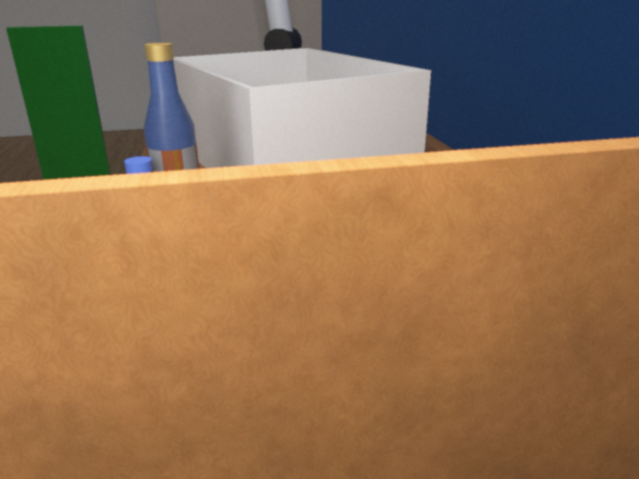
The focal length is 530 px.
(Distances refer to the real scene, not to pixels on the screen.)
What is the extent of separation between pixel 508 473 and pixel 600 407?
0.08m

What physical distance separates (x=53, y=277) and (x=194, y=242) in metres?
0.07

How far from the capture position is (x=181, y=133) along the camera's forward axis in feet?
2.04

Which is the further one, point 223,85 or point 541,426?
point 223,85

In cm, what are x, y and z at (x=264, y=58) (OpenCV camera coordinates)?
(-11.3, -37.0, 108.1)

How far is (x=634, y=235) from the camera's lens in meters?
0.33

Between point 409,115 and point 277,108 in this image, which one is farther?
point 409,115

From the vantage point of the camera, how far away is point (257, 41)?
6.736 ft

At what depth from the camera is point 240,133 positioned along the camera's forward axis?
2.455 feet

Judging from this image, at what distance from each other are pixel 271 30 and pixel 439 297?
3.663 feet

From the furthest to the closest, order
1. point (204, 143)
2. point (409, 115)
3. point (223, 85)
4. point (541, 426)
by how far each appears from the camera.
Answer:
point (204, 143) > point (409, 115) > point (223, 85) > point (541, 426)

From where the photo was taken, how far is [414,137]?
0.85 metres

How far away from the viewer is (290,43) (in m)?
1.28

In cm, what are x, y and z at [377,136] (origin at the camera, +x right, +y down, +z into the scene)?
(9.0, -15.8, 81.1)

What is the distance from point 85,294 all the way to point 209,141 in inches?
25.56

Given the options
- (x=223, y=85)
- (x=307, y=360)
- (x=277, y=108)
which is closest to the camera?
(x=307, y=360)

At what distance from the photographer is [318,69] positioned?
3.590 ft

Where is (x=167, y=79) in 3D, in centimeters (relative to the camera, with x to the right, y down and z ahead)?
(-17.5, -18.4, 60.6)

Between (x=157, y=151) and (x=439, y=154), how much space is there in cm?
42.5

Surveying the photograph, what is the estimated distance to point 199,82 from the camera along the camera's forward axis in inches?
33.95

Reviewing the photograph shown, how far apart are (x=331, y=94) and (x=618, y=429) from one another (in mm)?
531

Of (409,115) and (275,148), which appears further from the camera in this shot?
(409,115)

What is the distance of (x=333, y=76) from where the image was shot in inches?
41.17
